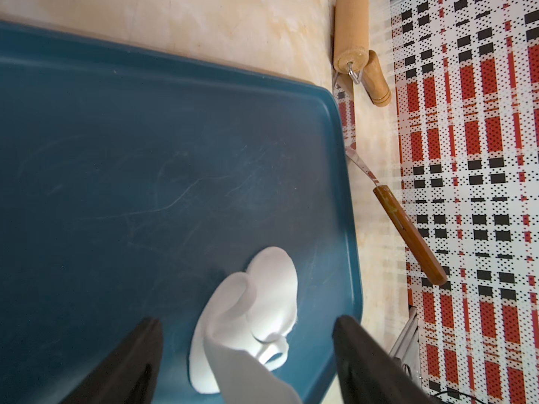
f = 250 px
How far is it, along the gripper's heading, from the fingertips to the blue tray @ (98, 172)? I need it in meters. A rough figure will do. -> 0.04 m.
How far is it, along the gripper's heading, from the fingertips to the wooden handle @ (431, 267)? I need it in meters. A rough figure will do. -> 0.13 m.
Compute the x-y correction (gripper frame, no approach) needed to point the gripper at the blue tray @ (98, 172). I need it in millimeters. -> To line the gripper up with the blue tray @ (98, 172) in its own frame, it should move 64 mm to the left and 45 mm up.
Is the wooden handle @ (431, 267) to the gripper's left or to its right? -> Right for the wooden handle @ (431, 267).
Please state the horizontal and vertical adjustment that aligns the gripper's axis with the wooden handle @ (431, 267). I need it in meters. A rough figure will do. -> To line the gripper up with the wooden handle @ (431, 267) in its own frame, it should move 0.19 m to the right and 0.10 m down.
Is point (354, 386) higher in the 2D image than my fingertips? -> No.
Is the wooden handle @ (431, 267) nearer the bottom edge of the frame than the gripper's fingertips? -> No.
